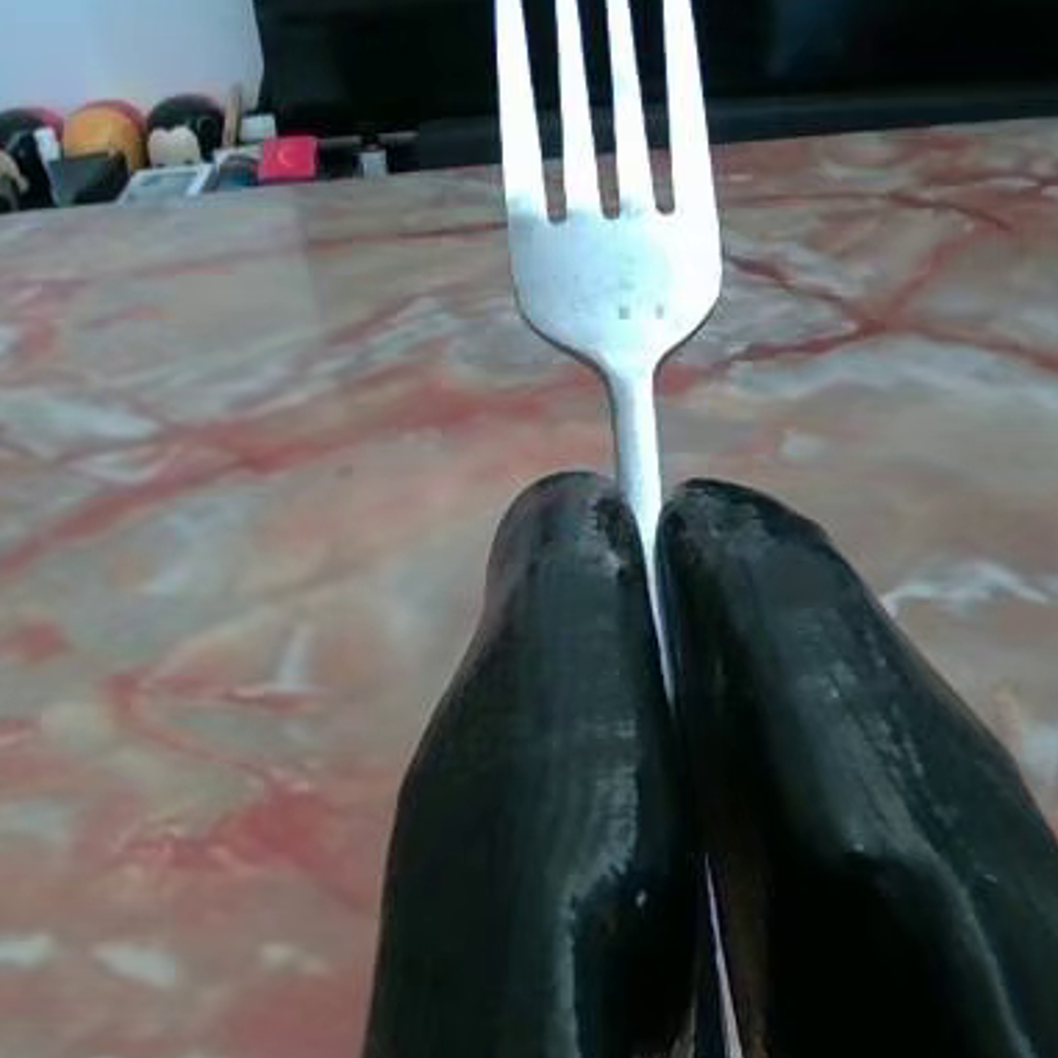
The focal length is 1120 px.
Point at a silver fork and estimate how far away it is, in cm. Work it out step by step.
Location: (626, 284)
Opposite edges: (513, 254), (717, 232)
Apparent size = sqrt((717 - 513)**2 + (254 - 232)**2) = 205 px
Real size ~ 2.3 cm
Depth = focal length * real size / apparent size = 1120 * 2.3 / 205 = 12.6 cm
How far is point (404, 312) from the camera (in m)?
0.57
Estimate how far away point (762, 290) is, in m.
0.55
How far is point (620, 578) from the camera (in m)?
0.08
